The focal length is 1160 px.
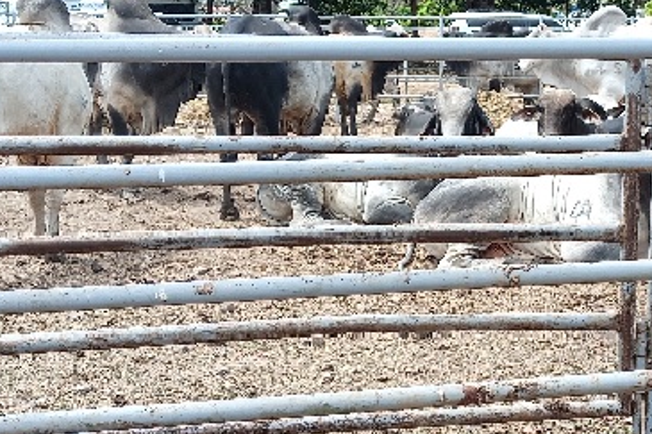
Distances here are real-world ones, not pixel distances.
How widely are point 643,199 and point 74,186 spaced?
4.90m

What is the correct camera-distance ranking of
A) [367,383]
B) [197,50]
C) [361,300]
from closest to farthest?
[197,50]
[367,383]
[361,300]

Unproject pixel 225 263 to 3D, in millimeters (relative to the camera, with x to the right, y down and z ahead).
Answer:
(-690, 321, 8024)

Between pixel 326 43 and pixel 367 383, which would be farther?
pixel 367 383

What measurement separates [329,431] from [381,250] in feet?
18.2

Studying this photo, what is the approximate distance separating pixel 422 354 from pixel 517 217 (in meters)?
2.28

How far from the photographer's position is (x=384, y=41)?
8.94 ft

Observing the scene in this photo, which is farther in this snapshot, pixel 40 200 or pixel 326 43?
pixel 40 200

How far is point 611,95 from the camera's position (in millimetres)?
13518

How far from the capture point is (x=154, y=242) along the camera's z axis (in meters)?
3.14

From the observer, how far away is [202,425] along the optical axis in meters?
3.23

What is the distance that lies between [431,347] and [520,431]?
55.8 inches

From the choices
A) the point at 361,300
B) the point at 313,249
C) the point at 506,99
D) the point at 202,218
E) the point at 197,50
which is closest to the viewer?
the point at 197,50

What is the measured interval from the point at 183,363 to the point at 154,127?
7.29 meters

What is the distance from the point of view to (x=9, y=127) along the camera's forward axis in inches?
331

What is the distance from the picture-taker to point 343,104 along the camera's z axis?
1615cm

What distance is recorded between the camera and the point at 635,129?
3797 millimetres

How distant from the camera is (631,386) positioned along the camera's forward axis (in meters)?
2.96

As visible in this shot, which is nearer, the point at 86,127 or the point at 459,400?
the point at 459,400

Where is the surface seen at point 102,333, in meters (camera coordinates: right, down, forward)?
(-0.60, 0.31, 3.15)

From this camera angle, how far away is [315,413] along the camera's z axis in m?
2.78

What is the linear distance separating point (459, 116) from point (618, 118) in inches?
104

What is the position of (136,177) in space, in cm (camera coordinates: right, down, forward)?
(-44, -9, 269)
